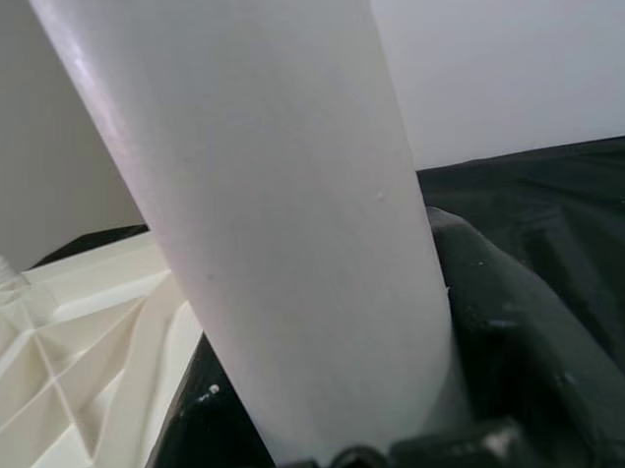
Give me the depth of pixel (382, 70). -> 6.7cm
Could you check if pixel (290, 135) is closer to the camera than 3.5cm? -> No
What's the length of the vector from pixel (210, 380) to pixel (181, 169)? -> 3.2cm
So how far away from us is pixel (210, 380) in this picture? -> 5.9cm
